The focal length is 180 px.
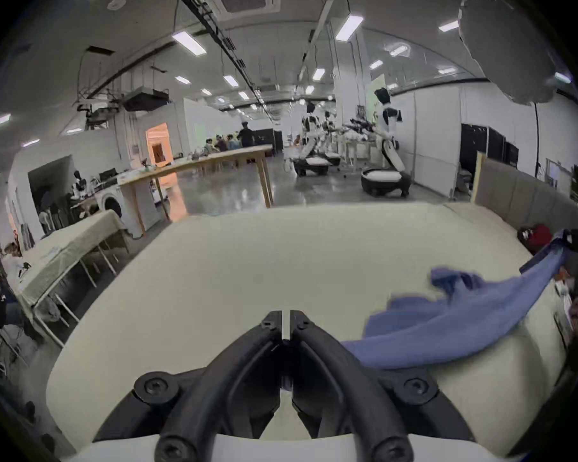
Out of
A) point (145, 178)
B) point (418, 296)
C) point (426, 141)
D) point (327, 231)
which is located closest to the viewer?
point (418, 296)

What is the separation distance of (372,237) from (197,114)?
7737mm

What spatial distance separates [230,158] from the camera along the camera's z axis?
4.743 feet

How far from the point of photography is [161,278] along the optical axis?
481 millimetres

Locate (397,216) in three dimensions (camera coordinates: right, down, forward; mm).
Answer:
(501, -69, 747)

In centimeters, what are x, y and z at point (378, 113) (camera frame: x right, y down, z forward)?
(118.7, -155.7, 189.2)

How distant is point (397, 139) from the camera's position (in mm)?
2943

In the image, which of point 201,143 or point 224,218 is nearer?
point 224,218

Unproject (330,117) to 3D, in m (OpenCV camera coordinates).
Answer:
(1.076, -2.951, 4.046)

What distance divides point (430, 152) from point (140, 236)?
14.433 ft

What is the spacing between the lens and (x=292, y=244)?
609 mm

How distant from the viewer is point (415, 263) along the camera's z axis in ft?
1.484

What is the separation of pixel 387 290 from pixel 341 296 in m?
0.118

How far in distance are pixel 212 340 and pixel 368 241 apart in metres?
0.543

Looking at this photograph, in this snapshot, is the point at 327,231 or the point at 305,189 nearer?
the point at 327,231

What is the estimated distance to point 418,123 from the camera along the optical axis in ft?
7.356

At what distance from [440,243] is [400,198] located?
196.8 centimetres

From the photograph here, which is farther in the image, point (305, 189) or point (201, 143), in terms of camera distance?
point (201, 143)

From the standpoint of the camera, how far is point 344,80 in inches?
159.64

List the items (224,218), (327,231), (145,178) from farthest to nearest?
(145,178)
(224,218)
(327,231)

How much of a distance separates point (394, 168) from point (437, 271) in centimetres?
233.7

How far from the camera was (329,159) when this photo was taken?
4.233m

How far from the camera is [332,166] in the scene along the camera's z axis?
434.5 centimetres
